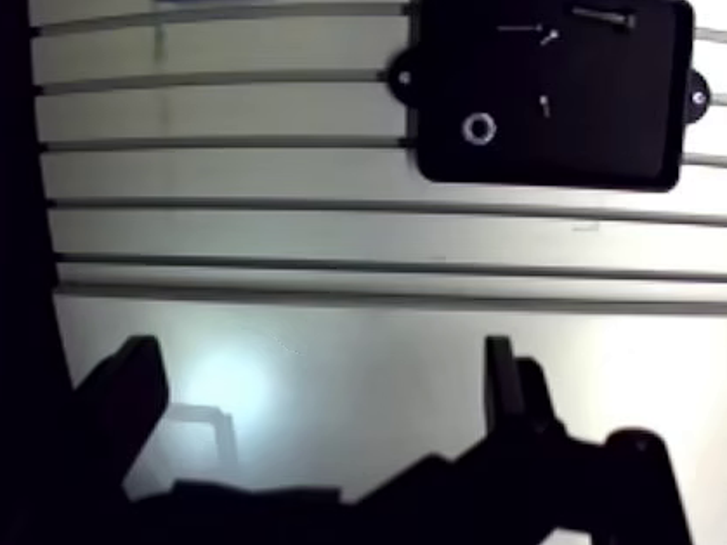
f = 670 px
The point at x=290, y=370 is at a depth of 0.56 m.
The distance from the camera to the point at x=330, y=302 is 0.54 m.
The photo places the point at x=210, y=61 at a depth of 0.48 m.
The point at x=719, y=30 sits 0.43 m from the camera.
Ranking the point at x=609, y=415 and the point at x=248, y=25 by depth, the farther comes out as the point at x=609, y=415.
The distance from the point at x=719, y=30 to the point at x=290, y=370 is 0.45 m.
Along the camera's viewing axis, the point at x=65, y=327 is 0.57 m out.
